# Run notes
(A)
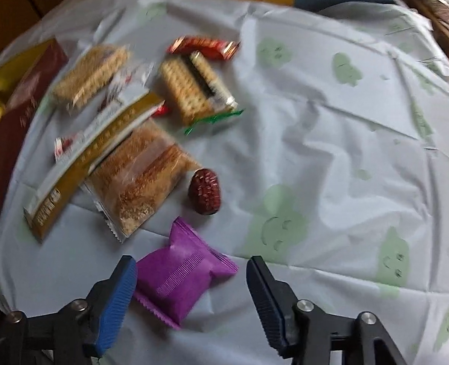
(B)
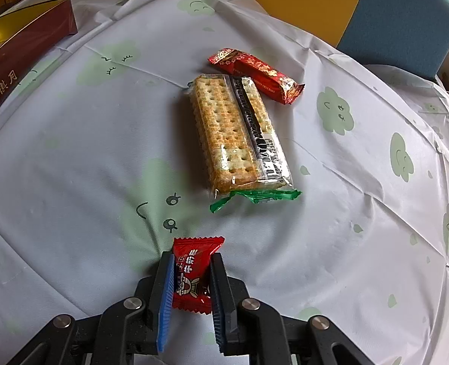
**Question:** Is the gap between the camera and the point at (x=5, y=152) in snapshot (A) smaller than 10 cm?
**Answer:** Nope.

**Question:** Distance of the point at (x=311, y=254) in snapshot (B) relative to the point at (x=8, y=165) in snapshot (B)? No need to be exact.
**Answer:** Best guess: 22 cm.

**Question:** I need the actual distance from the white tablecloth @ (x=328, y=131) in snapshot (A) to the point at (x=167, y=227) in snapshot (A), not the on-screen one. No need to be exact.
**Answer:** Roughly 17 cm in a straight line.

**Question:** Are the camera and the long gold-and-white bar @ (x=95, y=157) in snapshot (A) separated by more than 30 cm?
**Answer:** Nope.

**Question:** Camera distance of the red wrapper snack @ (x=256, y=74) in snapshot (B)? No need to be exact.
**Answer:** Around 18 cm.

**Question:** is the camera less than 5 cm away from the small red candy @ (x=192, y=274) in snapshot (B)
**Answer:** Nope.

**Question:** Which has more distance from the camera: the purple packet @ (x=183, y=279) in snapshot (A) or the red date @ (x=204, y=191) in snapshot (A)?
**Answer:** The red date is further.

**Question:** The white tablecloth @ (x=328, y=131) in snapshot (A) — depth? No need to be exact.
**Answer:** The depth is 21 cm.

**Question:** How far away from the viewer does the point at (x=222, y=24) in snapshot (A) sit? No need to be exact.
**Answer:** Its depth is about 27 cm.

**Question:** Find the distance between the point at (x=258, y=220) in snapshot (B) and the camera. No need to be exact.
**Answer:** 14 cm from the camera.

